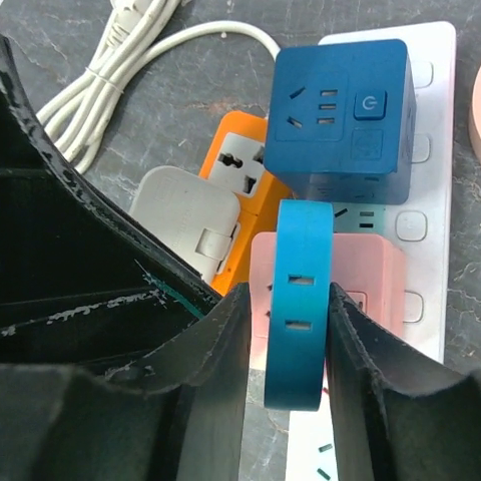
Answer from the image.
If the arm picks up objects in order from the right of the image to the left, which does it grab first, the blue cube plug or the white power strip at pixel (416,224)?
A) the white power strip B) the blue cube plug
=> A
Moving the white power strip only sideways to close the gap with the blue cube plug, does it go right or left?
A) left B) right
=> A
If y counts upward from the bottom of the image, does min(y of the white power strip, y of the blue cube plug) equal the y of the white power strip?
A) no B) yes
=> B
